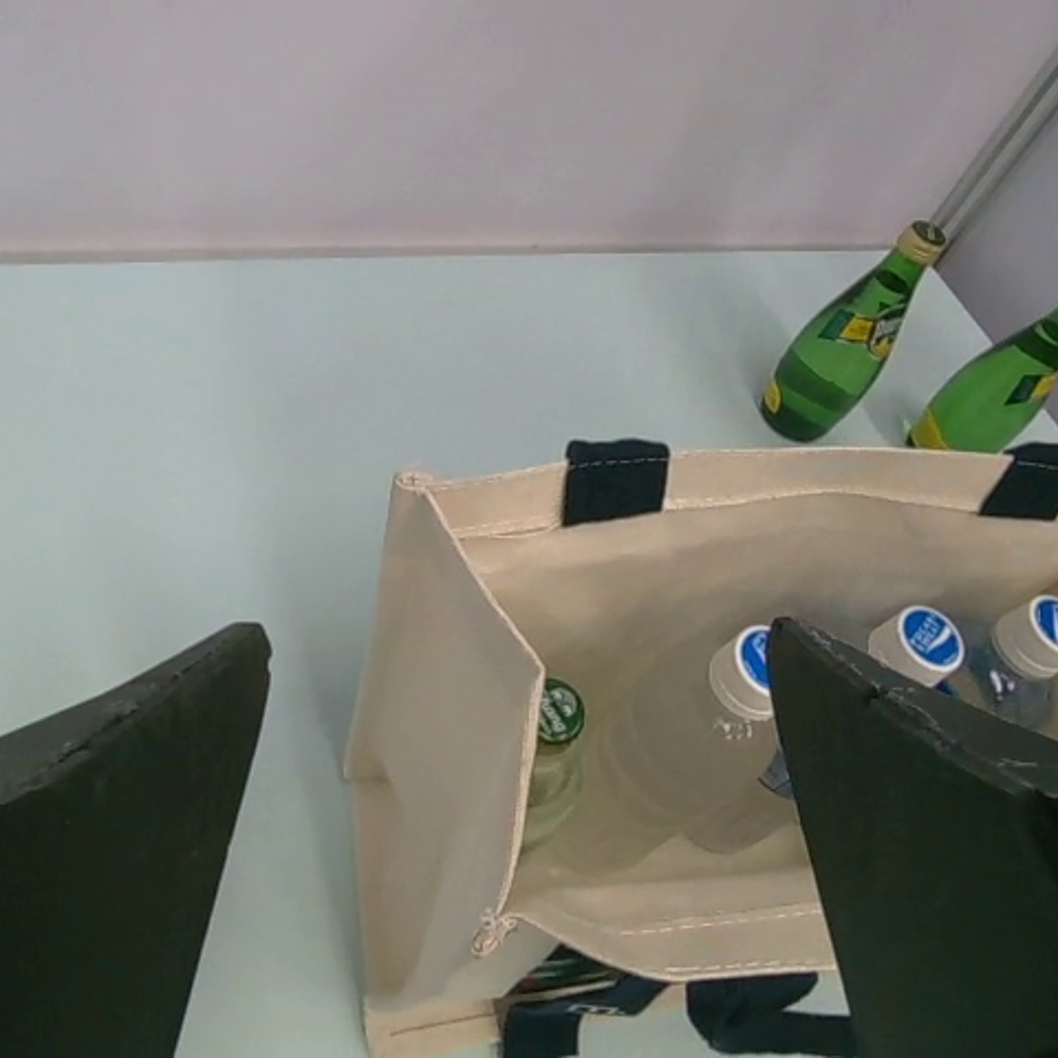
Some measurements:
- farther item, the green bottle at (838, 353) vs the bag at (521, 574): the green bottle
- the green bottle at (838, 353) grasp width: 5.6 centimeters
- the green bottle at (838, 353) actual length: 18.1 centimeters
